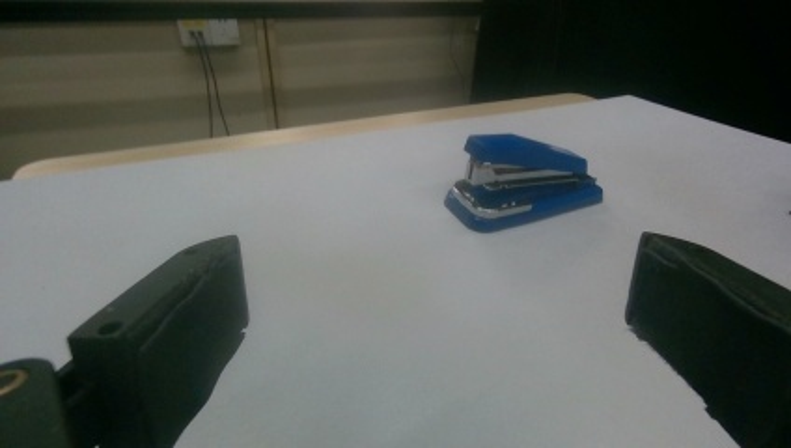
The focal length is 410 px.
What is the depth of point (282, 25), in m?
1.376
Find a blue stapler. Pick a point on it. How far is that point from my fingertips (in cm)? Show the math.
Where the fingertips would meet: pixel (432, 247), depth ≈ 11.2 cm
Blue stapler: pixel (528, 182), depth ≈ 31.5 cm
Forward = object depth - fingertip depth = 31.5 - 11.2 = 20.3 cm
Right of the fingertips ≈ 9.5 cm
Down from the fingertips ≈ -3.9 cm
Straight-line distance = √(forward² + right² + down²) = √(20.3² + 9.5² + (-3.9)²) = 22.7 cm
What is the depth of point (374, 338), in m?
0.211
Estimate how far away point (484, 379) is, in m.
0.193
